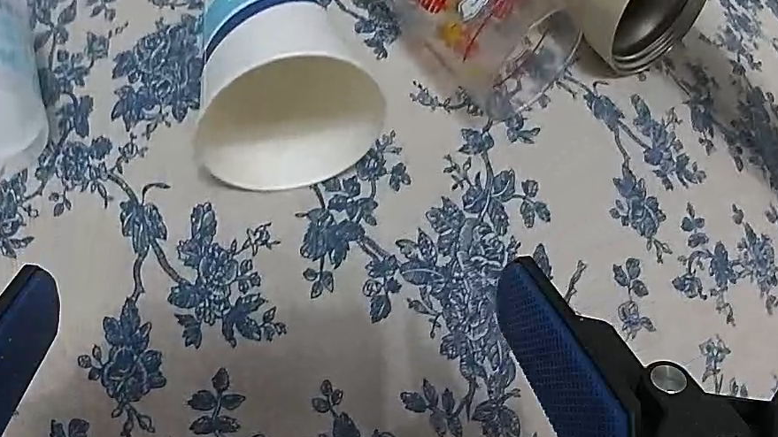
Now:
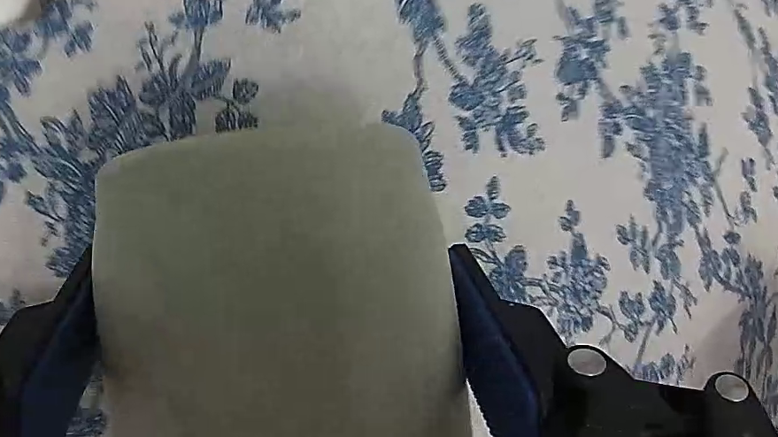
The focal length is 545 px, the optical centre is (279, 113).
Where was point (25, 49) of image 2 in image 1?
[358, 192]
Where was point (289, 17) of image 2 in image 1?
[534, 132]
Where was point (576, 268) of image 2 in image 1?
[754, 246]
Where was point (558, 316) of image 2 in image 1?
[757, 279]
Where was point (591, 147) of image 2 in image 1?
[730, 166]
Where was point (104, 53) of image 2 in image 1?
[424, 183]
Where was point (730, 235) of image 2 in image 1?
out of view
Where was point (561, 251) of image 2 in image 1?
[742, 237]
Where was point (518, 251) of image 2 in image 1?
[719, 245]
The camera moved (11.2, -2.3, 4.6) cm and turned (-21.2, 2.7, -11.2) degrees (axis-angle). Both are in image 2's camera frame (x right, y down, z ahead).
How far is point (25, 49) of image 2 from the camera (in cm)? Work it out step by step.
Same point in image 1: (358, 192)
Lens distortion: too large to triangulate
Depth ~ 17.5 cm
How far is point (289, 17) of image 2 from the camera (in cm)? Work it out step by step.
Same point in image 1: (534, 132)
Lens distortion: too large to triangulate
Depth ~ 19.2 cm
